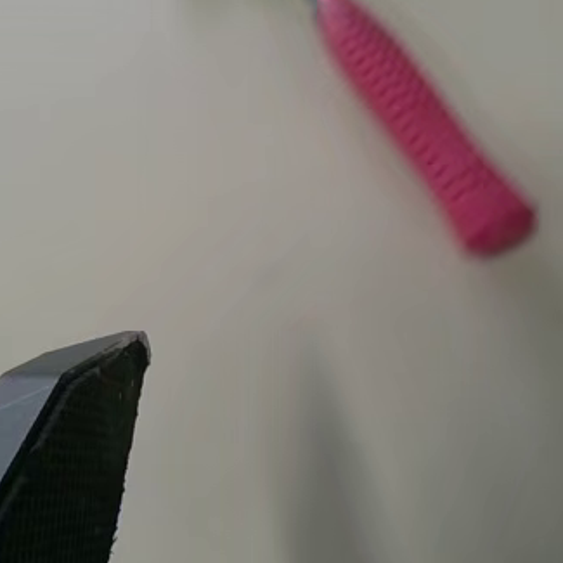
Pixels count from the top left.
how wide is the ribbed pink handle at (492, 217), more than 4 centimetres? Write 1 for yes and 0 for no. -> 0
